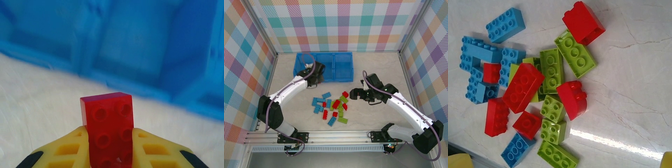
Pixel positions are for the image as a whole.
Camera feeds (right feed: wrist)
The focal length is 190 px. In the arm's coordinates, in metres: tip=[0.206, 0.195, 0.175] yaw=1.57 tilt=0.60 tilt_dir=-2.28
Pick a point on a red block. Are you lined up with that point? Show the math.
Red block: pixel (583, 22)
Where the gripper would land if it went straight down: (625, 108)
Error right in the image ≈ -0.043 m
Error up in the image ≈ 0.105 m
Image right, in the arm's axes = (cos(yaw), sin(yaw)) = (cos(1.57), sin(1.57)) = (0.001, 1.000)
Image up, in the arm's axes = (-sin(yaw), cos(yaw)) = (-1.000, 0.001)
Move = error right × image right + error up × image up = -0.043 × (0.001, 1.000) + 0.105 × (-1.000, 0.001) = (-0.105, -0.043) m
Target = tip + move = (0.206, 0.195) + (-0.105, -0.043) = (0.101, 0.152) m
Distance to move = √((-0.105)² + (-0.043)²) = 0.113 m
Lined up (within 0.02 m)? 0.113 ≥ 0.02, so no
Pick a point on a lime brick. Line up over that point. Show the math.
Lime brick: pixel (574, 54)
Where the gripper would land if it went straight down: (625, 108)
Error right in the image ≈ -0.066 m
Error up in the image ≈ 0.071 m
Image right, in the arm's axes = (cos(yaw), sin(yaw)) = (cos(1.57), sin(1.57)) = (0.001, 1.000)
Image up, in the arm's axes = (-sin(yaw), cos(yaw)) = (-1.000, 0.001)
Move = error right × image right + error up × image up = -0.066 × (0.001, 1.000) + 0.071 × (-1.000, 0.001) = (-0.071, -0.066) m
Target = tip + move = (0.206, 0.195) + (-0.071, -0.066) = (0.135, 0.129) m
Distance to move = √((-0.071)² + (-0.066)²) = 0.097 m
Lined up before moving (within 0.02 m)? 0.097 ≥ 0.02, so no
